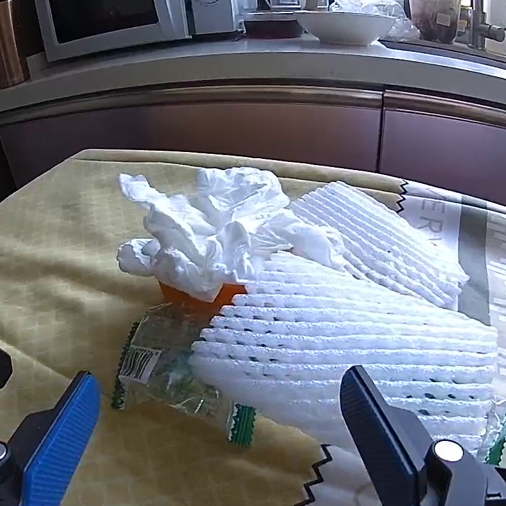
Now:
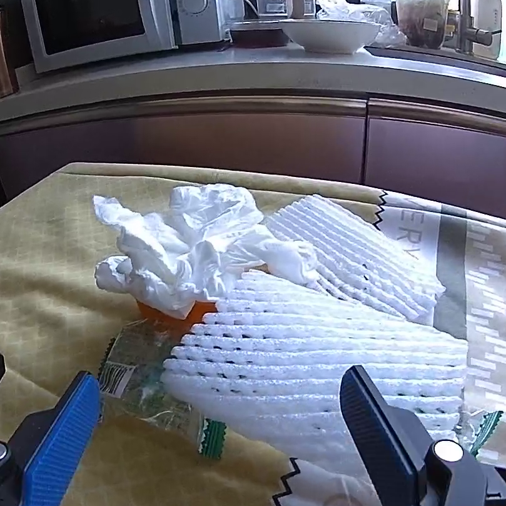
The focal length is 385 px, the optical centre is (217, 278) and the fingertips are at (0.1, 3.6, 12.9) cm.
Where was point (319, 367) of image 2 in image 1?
[354, 352]
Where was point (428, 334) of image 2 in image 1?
[458, 320]
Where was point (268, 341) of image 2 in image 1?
[301, 324]
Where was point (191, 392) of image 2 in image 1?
[221, 376]
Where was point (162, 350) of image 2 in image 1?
[189, 333]
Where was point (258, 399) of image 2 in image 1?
[292, 383]
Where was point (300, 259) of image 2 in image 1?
[328, 244]
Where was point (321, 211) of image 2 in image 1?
[345, 197]
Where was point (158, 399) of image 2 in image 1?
[186, 384]
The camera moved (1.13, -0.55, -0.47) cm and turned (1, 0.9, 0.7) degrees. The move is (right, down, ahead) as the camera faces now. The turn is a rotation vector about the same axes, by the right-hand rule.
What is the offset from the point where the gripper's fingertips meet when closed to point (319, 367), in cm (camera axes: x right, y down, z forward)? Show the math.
Match in image 1: (354, 352)
Lens distortion: too large to triangulate
Estimated depth ~ 13.6 cm
Right of the camera ~ 3.7 cm
Down from the camera ~ 3.3 cm
From the fingertips = (right, down, depth) - fingertips = (3.7, 3.3, 13.6) - (0.1, 3.6, 12.9) = (3.6, -0.3, 0.7) cm
Between the fingers? maybe
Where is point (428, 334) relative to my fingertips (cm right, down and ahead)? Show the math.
Match in image 1: (458, 320)
Lens distortion: too large to triangulate
Estimated depth ~ 13.9 cm
Right of the camera ~ 8.6 cm
Down from the camera ~ 2.3 cm
From the fingertips = (right, down, depth) - fingertips = (8.6, 2.3, 13.9) - (0.1, 3.6, 12.9) = (8.5, -1.3, 1.0) cm
Between the fingers? no
